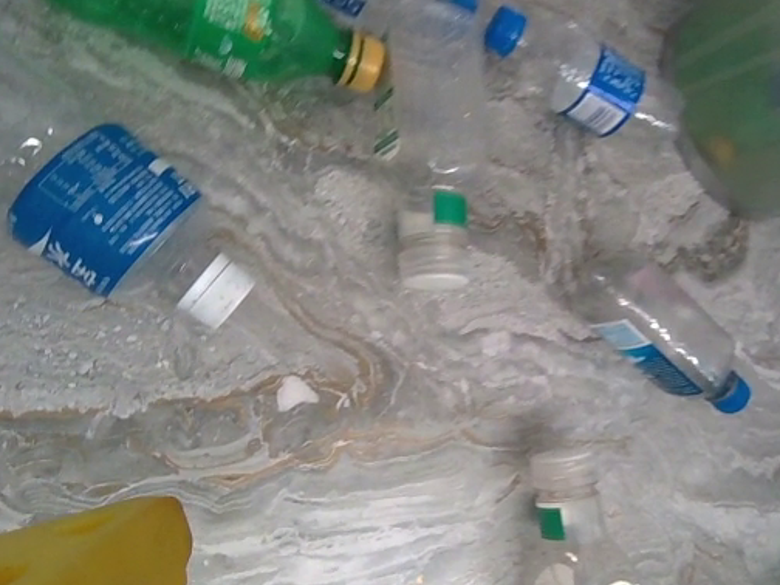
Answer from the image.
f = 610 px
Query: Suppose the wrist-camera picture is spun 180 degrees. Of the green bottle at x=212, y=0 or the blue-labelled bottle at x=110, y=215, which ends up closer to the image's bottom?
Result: the green bottle
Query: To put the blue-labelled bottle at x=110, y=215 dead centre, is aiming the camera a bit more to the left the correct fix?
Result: yes
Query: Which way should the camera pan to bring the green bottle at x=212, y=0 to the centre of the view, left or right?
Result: left
